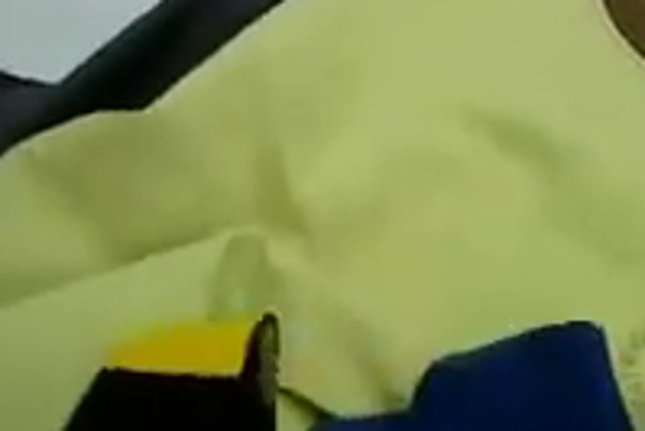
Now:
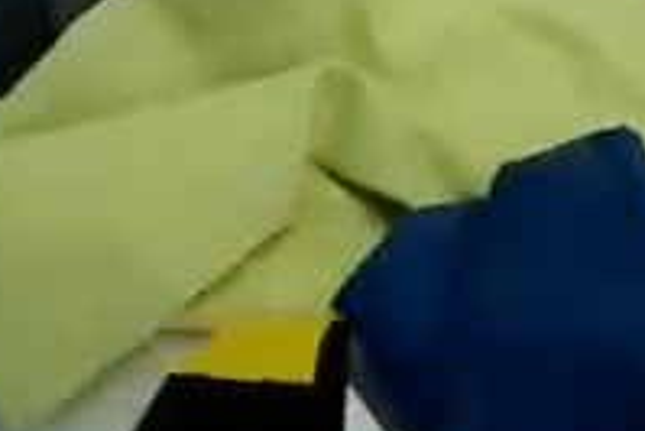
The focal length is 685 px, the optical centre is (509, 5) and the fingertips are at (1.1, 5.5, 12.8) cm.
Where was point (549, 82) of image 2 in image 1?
[517, 218]
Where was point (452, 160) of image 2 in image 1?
[377, 355]
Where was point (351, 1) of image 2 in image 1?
[266, 147]
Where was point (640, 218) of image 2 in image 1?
out of view
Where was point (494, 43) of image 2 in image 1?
[454, 167]
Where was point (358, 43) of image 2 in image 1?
[274, 200]
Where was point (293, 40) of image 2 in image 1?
[197, 202]
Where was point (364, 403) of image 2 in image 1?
out of view
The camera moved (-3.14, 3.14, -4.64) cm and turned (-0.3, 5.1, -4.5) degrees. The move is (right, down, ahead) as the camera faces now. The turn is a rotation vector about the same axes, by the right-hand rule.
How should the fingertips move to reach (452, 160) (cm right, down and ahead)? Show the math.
Match in image 1: (377, 355)
Lens distortion: too large to triangulate
Depth ≈ 17.9 cm
Right of the camera = (x − centre x) × depth ÷ focal length = (452 − 509) × 17.9 ÷ 685 = -1.5 cm
Down from the camera = (y − centre y) × depth ÷ focal length = (160 − 5) × 17.9 ÷ 685 = 4.1 cm
From the fingertips = (right, down, depth) − fingertips = (-1.5, 4.1, 17.9) − (1.1, 5.5, 12.8) = (-2.6, -1.4, 5.1) cm
Is that point where the fingertips would close? no
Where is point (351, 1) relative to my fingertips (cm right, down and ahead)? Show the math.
Match in image 1: (266, 147)
Lens distortion: significant, but it mostly cancels in the depth
With the camera's turn undone = (266, 147) rotated by (0.3, -5.1, 4.5) degrees = (184, 126)
Shift in x = 184 − 351 = -167 px
Pixels from centre = 184 − 509 = -325 px
Depth = (focal length × move right − pixels from centre × move ahead) ÷ shift = (685 × (-3.14) − (-325) × (-4.64)) ÷ (-167) = (-2150.9 − 1508) ÷ (-167) = -3658.9 ÷ (-167) = 21.9 cm
Right of the camera = (x − centre x) × depth ÷ focal length = (351 − 509) × 21.9 ÷ 685 = -5.1 cm
Down from the camera = (y − centre y) × depth ÷ focal length = (1 − 5) × 21.9 ÷ 685 = -0.1 cm
From the fingertips = (right, down, depth) − fingertips = (-5.1, -0.1, 21.9) − (1.1, 5.5, 12.8) = (-6.2, -5.6, 9.1) cm
Is that point where the fingertips would close? no
